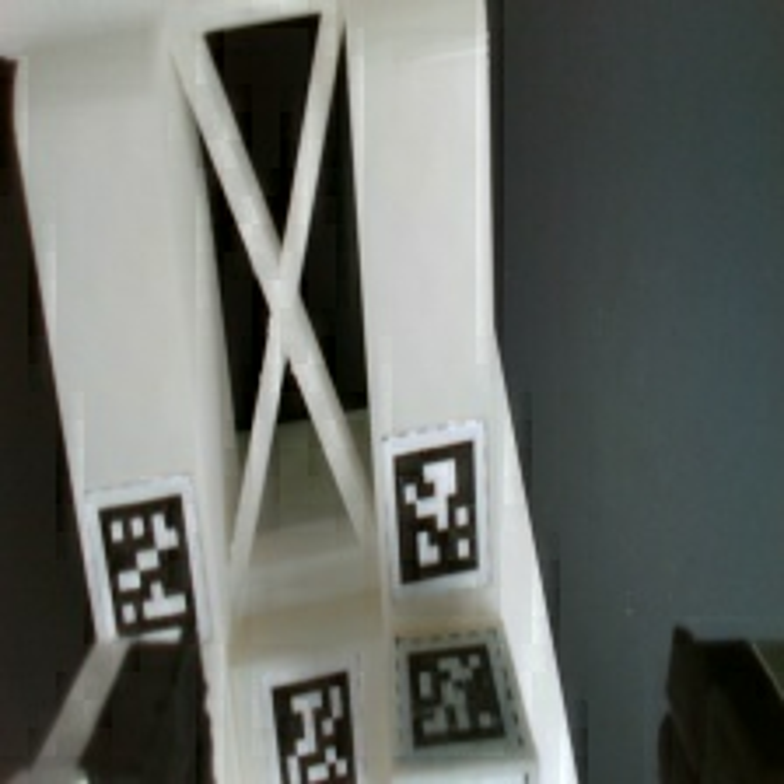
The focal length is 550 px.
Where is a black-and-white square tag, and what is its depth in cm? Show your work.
Pixel: (435, 481)
Endpoints: (391, 508), (485, 503)
Apparent size = √((485 - 391)² + (508 - 503)²) = 94 px
Real size ≈ 2.3 cm
Distance = focal length · real size / apparent size = 550 · 2.3 / 94 = 13.5 cm
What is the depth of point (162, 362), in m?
0.127
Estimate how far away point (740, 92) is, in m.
0.222
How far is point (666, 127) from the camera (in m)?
0.222
